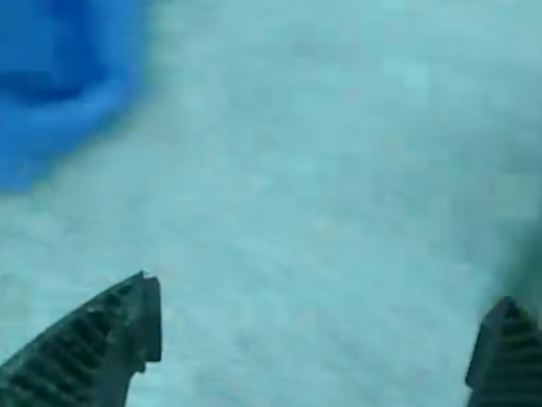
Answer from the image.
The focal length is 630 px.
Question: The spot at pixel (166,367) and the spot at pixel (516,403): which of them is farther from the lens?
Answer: the spot at pixel (166,367)

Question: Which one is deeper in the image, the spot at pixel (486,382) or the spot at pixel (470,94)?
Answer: the spot at pixel (470,94)

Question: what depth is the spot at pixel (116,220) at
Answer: around 0.217 meters

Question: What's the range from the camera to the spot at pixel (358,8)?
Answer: around 0.202 meters

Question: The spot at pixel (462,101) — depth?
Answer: around 0.216 meters

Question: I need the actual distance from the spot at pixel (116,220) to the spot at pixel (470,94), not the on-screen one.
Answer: around 0.126 meters

